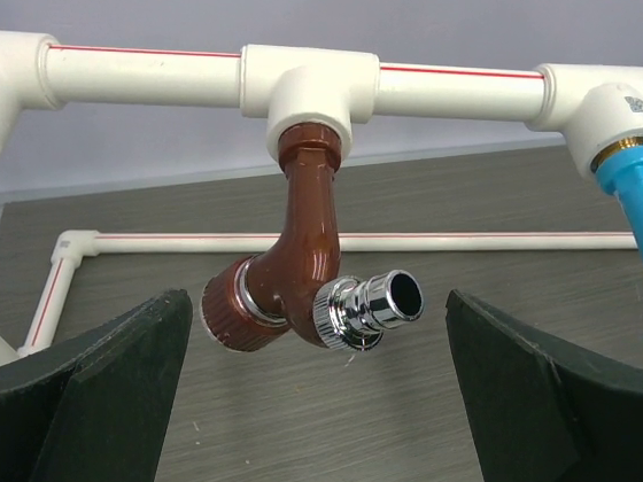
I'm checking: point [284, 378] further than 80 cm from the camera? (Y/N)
N
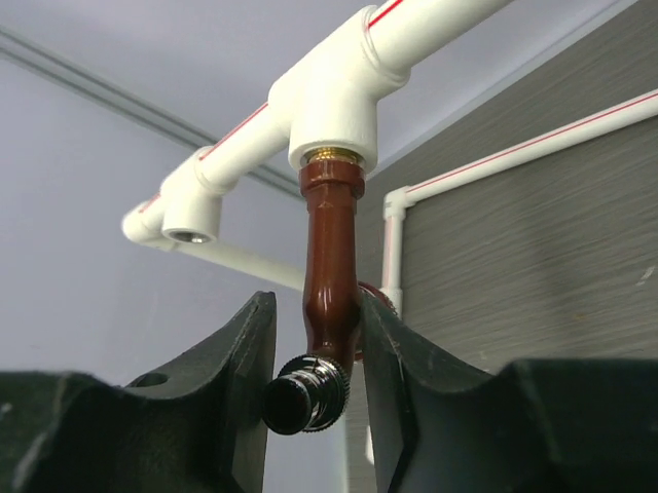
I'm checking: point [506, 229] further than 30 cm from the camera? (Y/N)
Y
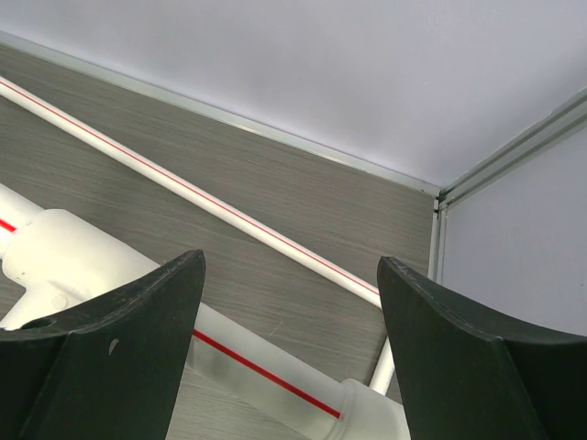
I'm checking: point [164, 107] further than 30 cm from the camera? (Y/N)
Y
